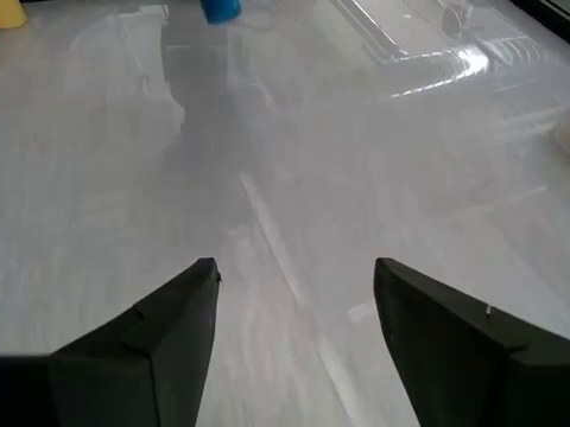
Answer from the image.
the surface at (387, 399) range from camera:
203 millimeters
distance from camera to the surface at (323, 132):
314 millimeters
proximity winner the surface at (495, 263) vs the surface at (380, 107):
the surface at (495, 263)
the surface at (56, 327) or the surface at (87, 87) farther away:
the surface at (87, 87)
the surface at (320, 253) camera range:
248 millimeters
